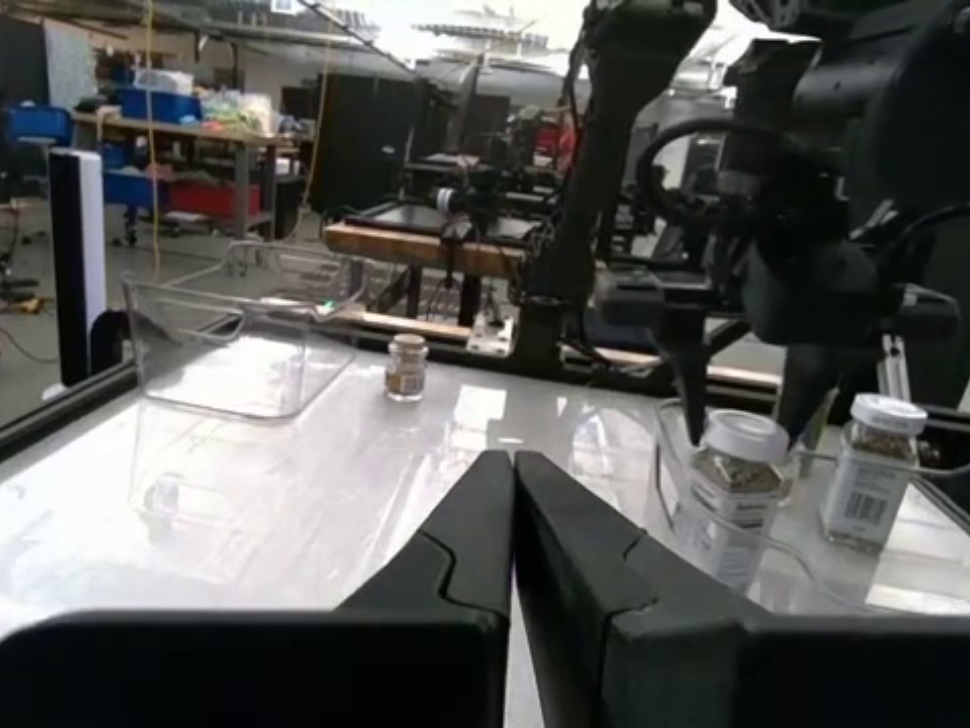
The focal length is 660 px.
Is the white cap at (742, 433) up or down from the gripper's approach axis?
down
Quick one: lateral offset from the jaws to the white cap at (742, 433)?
right: 14.1 centimeters
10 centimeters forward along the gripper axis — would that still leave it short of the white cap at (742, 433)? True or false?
true
